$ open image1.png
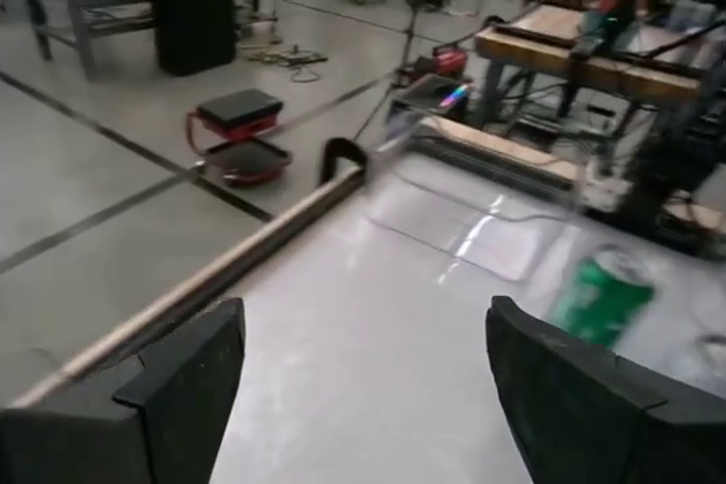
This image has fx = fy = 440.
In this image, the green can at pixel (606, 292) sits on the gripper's right.
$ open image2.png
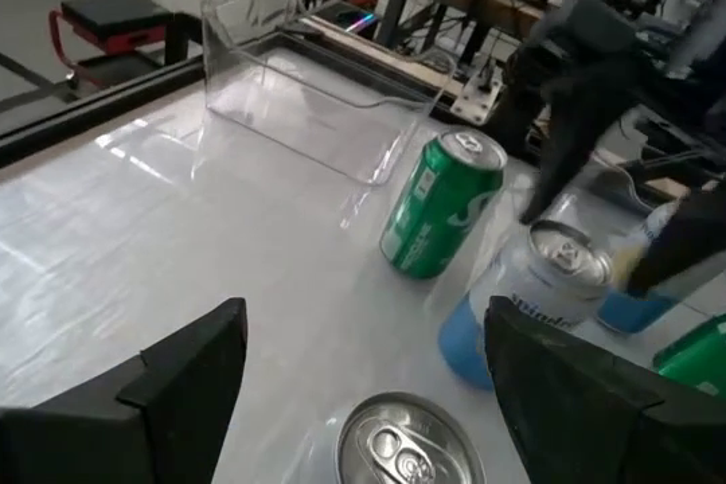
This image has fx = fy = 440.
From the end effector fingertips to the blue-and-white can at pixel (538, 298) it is 18 cm.
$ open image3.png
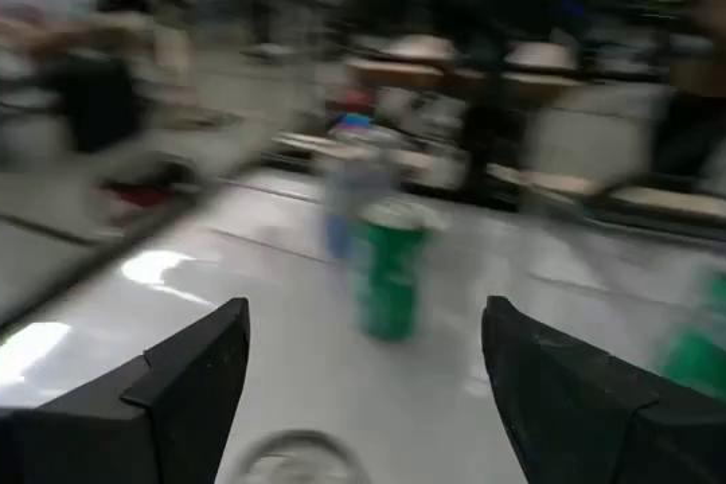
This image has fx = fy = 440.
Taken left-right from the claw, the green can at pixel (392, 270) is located 4 cm to the right.
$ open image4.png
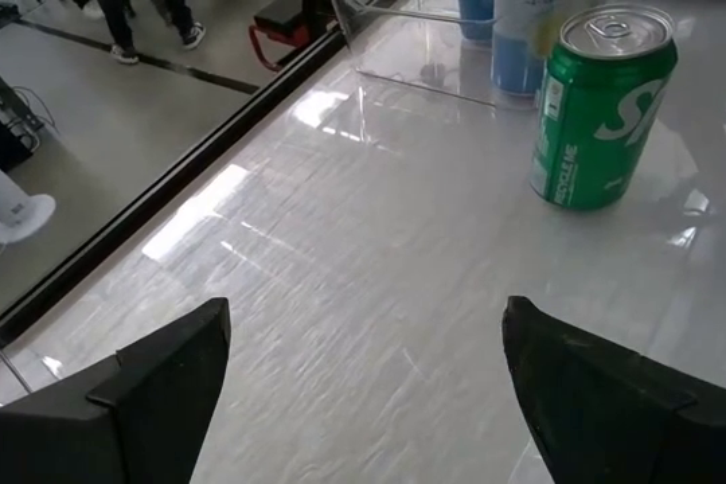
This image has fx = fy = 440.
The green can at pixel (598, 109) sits 25 cm from the camera.
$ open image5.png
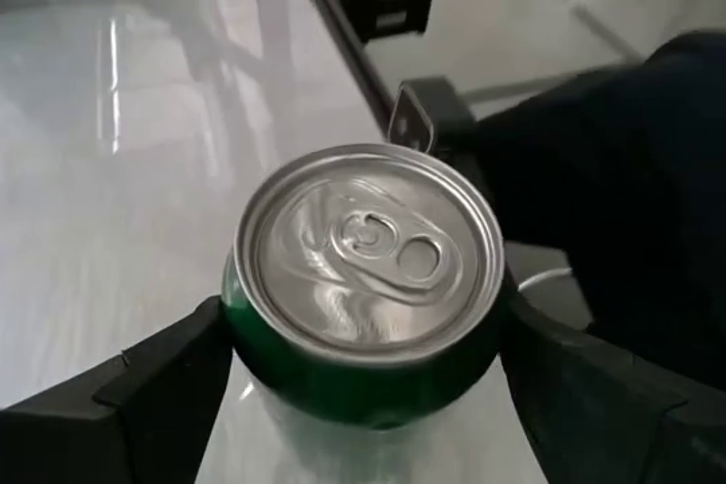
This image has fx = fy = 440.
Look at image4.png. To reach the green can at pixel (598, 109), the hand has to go right.
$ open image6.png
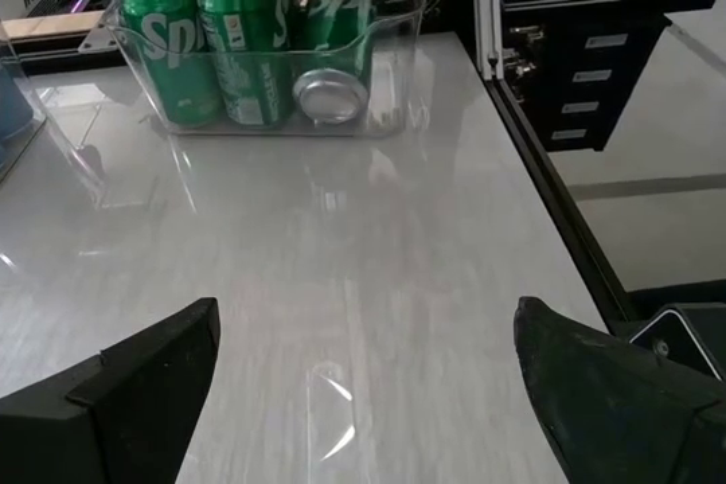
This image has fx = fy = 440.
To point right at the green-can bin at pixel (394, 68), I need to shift 4 cm to the right and 7 cm up.
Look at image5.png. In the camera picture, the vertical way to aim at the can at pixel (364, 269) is up.
